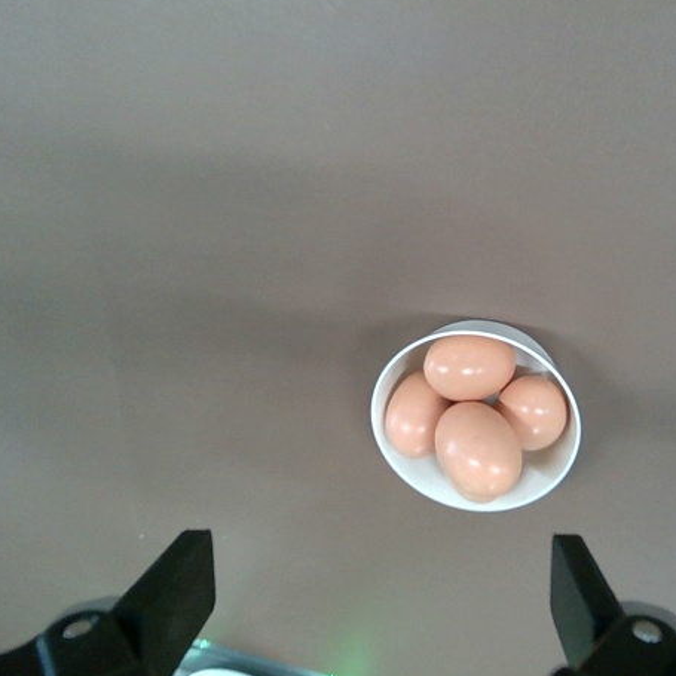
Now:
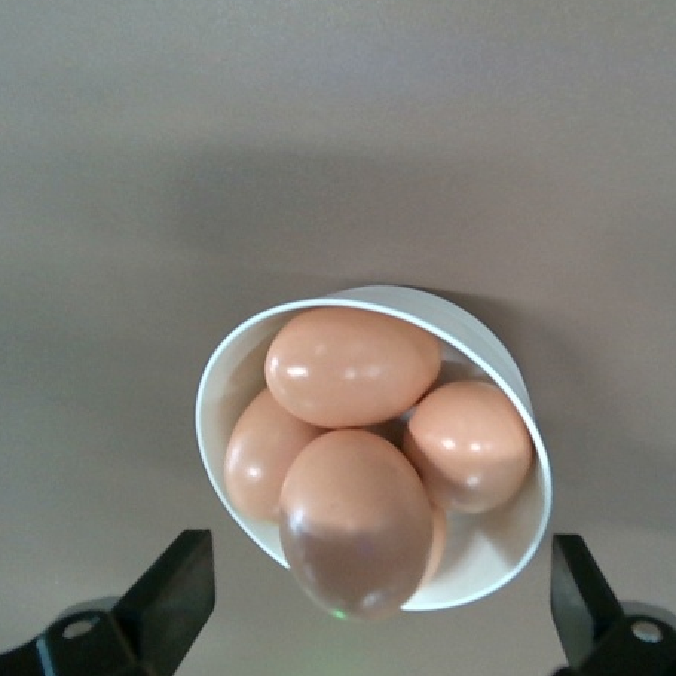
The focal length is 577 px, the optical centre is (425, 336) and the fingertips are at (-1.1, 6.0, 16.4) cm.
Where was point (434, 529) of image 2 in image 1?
[518, 456]
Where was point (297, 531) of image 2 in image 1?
[451, 453]
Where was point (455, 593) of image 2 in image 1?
[517, 499]
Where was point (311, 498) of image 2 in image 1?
[458, 436]
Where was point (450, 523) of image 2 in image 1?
[521, 456]
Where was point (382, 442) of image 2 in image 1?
[489, 408]
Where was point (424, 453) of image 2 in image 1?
[510, 415]
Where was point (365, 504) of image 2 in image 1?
[488, 439]
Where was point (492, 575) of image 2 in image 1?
[540, 487]
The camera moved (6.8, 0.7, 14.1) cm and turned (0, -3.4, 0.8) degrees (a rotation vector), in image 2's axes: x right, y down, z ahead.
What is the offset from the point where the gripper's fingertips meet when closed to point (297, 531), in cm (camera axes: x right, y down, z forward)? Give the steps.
Match in image 1: (451, 453)
Lens distortion: small
Corrected for the turn = (451, 453) rotated by (0, 3.4, -0.8) degrees = (487, 453)
Shift in x = 487 - 297 = 190 px
Pixels from centre = 487 - 425 = 62 px
Depth = (focal length * move right - pixels from centre * move ahead) / shift = (577 * 6.8 - 62 * 14.1) / 190 = (3923.6 - 874.2) / 190 = 3049.4 / 190 = 16.0 cm
Right of the camera = (x - centre x) * depth / focal length = (297 - 425) * 16.0 / 577 = -3.5 cm
Down from the camera = (y - centre y) * depth / focal length = (531 - 336) * 16.0 / 577 = 5.4 cm
Offset = (right, down, depth) - fingertips = (-3.5, 5.4, 16.0) - (-1.1, 6.0, 16.4) = (-2.4, -0.6, -0.4) cm
Between the fingers? maybe
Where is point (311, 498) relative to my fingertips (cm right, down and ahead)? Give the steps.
Match in image 1: (458, 436)
Lens distortion: small
Corrected for the turn = (458, 436) rotated by (0, 3.4, -0.8) degrees = (494, 436)
Shift in x = 494 - 311 = 183 px
Pixels from centre = 494 - 425 = 69 px
Depth = (focal length * move right - pixels from centre * move ahead) / shift = (577 * 6.8 - 69 * 14.1) / 183 = (3923.6 - 972.9) / 183 = 2950.7 / 183 = 16.1 cm
Right of the camera = (x - centre x) * depth / focal length = (311 - 425) * 16.1 / 577 = -3.2 cm
Down from the camera = (y - centre y) * depth / focal length = (498 - 336) * 16.1 / 577 = 4.5 cm
Offset = (right, down, depth) - fingertips = (-3.2, 4.5, 16.1) - (-1.1, 6.0, 16.4) = (-2.1, -1.5, -0.3) cm
Between the fingers? maybe
